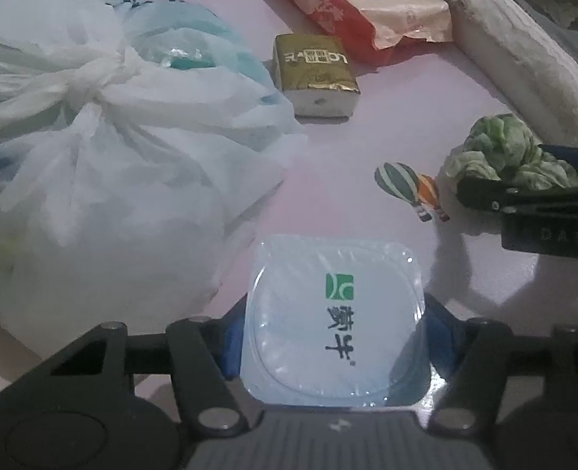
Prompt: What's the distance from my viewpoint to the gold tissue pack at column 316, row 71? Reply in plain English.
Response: In camera coordinates, the gold tissue pack at column 316, row 71 has a depth of 26.6 centimetres.

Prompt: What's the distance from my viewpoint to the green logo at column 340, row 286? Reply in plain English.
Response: In camera coordinates, the green logo at column 340, row 286 has a depth of 13.0 centimetres.

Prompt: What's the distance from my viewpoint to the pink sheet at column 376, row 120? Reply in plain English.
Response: In camera coordinates, the pink sheet at column 376, row 120 has a depth of 28.2 centimetres.

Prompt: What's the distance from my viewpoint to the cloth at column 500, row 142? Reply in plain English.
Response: In camera coordinates, the cloth at column 500, row 142 has a depth of 22.8 centimetres.

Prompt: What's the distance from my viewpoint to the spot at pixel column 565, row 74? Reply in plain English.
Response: In camera coordinates, the spot at pixel column 565, row 74 has a depth of 25.5 centimetres.

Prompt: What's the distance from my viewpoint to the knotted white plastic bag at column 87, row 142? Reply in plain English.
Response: In camera coordinates, the knotted white plastic bag at column 87, row 142 has a depth of 13.9 centimetres.

